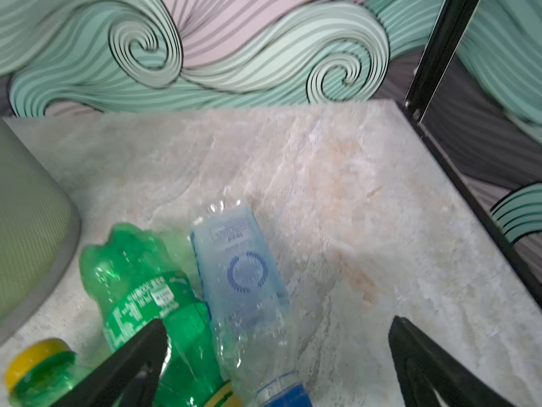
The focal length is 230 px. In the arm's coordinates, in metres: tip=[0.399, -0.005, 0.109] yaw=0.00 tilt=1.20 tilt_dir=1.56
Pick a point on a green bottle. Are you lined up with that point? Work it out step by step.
Green bottle: pixel (139, 287)
Where the gripper would land, going straight down: (271, 372)
Offset right in the picture ≈ -0.091 m
Offset up in the picture ≈ 0.037 m
Picture right, in the arm's axes = (cos(yaw), sin(yaw)) = (cos(0.00), sin(0.00)) = (1.000, 0.000)
Picture up, in the arm's axes = (-sin(yaw), cos(yaw)) = (0.000, 1.000)
Move = offset right · picture right + offset up · picture up = -0.091 · (1.000, 0.000) + 0.037 · (0.000, 1.000) = (-0.091, 0.037) m
Goal = tip + move = (0.399, -0.005) + (-0.091, 0.037) = (0.308, 0.032) m
Length of the move = √((-0.091)² + 0.037²) = 0.098 m
Lined up (within 0.02 m)? 0.098 ≥ 0.02, so no
